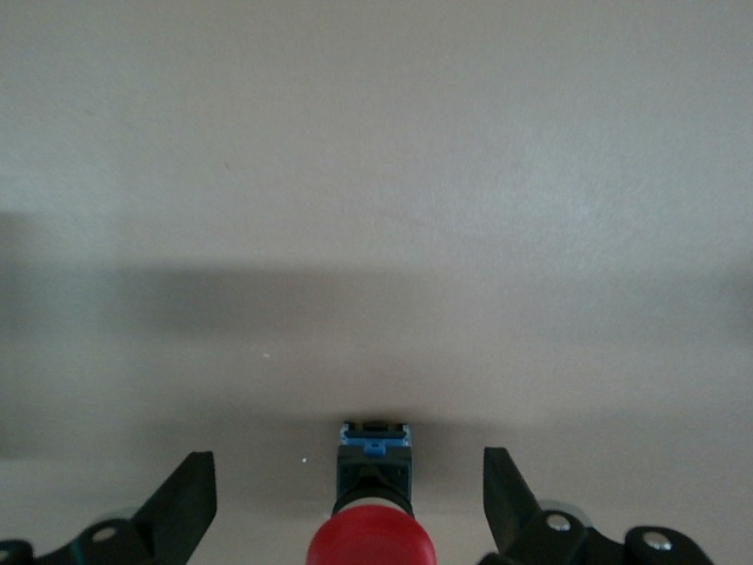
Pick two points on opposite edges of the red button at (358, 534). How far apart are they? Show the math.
Actual span ≈ 3.4 cm
Endpoints: (315, 534), (427, 534)
Span in pixels = 427 − 315 = 112 px
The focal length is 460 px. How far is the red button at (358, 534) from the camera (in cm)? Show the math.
Depth = focal length × actual span ÷ span in pixels = 460 × 3.4 ÷ 112 = 14.0 cm
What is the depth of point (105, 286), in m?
0.202
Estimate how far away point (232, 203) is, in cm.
19.9
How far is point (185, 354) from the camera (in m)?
0.205
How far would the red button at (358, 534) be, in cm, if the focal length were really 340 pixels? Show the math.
Depth = focal length × actual span ÷ span in pixels = 340 × 3.4 ÷ 112 = 10.3 cm
